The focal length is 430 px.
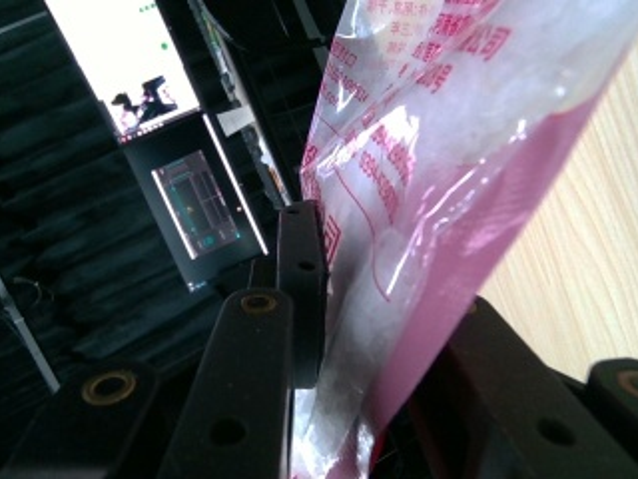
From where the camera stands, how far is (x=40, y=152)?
7.774ft

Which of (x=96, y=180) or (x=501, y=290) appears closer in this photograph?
(x=501, y=290)

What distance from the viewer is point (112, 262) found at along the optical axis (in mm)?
2479

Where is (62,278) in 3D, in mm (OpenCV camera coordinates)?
(-1499, 227, 2476)

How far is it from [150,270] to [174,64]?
4.065 ft

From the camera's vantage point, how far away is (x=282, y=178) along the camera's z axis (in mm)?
1329

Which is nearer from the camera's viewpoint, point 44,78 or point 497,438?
point 497,438

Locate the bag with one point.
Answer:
(443, 200)

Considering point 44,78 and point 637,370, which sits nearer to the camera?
point 637,370

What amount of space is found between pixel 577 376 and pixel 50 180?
2.688 meters

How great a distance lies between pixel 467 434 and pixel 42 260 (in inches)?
113.48

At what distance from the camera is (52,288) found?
247.7 centimetres

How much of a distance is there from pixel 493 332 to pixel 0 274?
3.023 meters

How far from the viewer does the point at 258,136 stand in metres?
1.424

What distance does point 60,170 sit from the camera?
2.389 metres

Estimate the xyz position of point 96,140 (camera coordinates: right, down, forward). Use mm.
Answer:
(-1246, -553, 2378)

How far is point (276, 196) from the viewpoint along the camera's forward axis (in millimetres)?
1752

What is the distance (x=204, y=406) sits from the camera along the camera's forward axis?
0.055m
